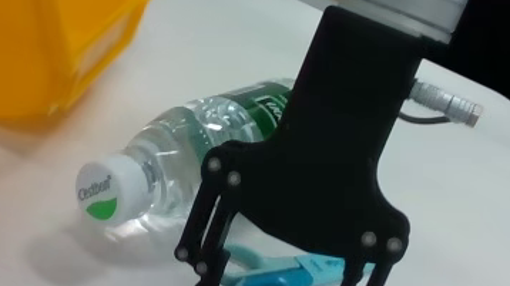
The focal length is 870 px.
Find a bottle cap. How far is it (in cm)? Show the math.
Location: (113, 187)
Opposite edges: (79, 201), (146, 179)
Size in pixels = sqrt((146 - 79)^2 + (201 - 179)^2) = 71 px
True size ≈ 3.2 cm
Distance = focal length * true size / size in pixels = 870 * 3.2 / 71 = 39.2 cm
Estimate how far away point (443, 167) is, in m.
0.649
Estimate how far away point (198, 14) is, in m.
0.706
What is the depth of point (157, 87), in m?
0.572
